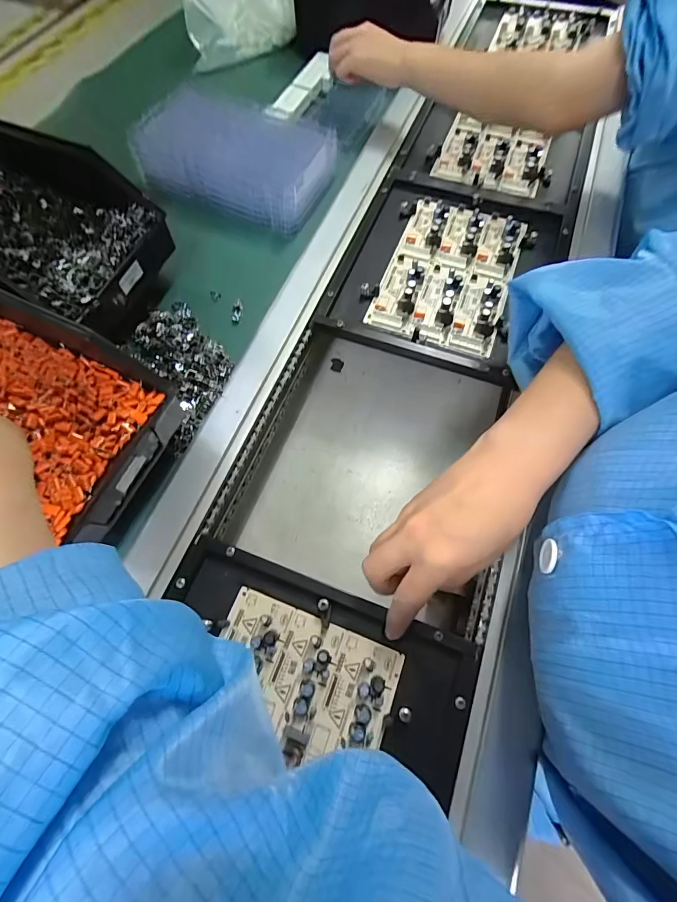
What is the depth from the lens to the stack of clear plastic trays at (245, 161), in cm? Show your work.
Opposite edges: (133, 127), (326, 191)
True span parallel to the image plane ≈ 25.2 cm
Apparent span = sqrt((326 - 133)^2 + (191 - 127)^2) = 203 px
Focal length ≈ 390 px
Distance from the camera = focal length * true span / apparent span = 390 * 25.2 / 203 = 48.4 cm
